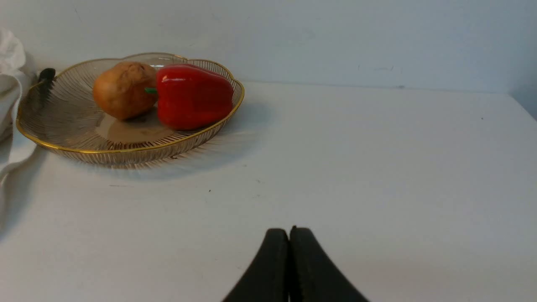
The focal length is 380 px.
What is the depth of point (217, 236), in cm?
31.2
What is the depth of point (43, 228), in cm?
31.2
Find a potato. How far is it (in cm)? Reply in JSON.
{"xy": [122, 97], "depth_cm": 42.3}
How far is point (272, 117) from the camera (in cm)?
49.1
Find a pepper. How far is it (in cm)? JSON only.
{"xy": [194, 90], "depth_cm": 41.6}
